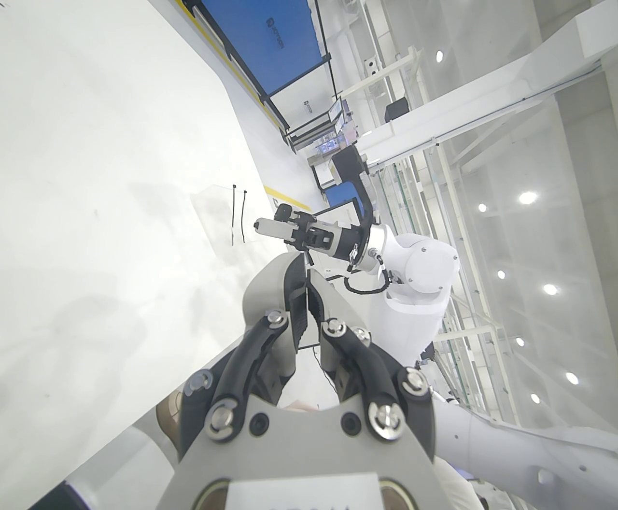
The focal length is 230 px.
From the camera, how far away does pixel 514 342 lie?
155.33 inches

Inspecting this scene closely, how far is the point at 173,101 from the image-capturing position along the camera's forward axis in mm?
344

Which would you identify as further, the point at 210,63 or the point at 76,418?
the point at 210,63

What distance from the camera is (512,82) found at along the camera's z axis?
243.9 centimetres

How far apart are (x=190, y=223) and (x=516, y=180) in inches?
172.92

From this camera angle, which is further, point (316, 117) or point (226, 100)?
point (316, 117)

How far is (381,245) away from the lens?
0.30 meters

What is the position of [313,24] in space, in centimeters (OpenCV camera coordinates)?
(6.7, -235.0, 204.3)

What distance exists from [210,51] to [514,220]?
4399 millimetres

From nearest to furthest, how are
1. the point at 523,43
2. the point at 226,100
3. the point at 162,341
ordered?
the point at 162,341, the point at 226,100, the point at 523,43

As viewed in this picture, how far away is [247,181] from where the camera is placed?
501mm

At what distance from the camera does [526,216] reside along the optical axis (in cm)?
307.5

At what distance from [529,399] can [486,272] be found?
244.2 centimetres

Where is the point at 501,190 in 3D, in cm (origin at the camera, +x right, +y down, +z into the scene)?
(305.0, -124.6, 334.6)

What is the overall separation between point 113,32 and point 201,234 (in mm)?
279

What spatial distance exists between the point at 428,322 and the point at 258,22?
2.82m

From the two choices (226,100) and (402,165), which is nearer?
(226,100)

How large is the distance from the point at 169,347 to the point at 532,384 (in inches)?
228.90

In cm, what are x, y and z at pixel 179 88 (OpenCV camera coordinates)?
(-21.7, -31.0, 36.8)

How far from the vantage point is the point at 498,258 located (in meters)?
3.81

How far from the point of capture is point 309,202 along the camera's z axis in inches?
137.91

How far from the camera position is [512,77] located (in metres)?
2.42

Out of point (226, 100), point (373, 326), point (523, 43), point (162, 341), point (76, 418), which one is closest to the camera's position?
point (76, 418)
